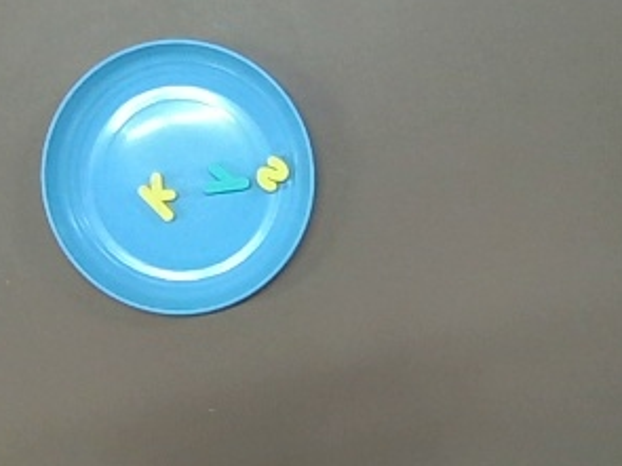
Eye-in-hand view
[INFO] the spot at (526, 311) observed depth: 0.633 metres
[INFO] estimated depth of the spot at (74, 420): 0.621 metres
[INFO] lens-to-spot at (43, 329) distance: 0.613 metres
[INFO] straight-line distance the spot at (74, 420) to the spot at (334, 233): 0.248 metres
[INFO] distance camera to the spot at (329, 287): 0.623 metres
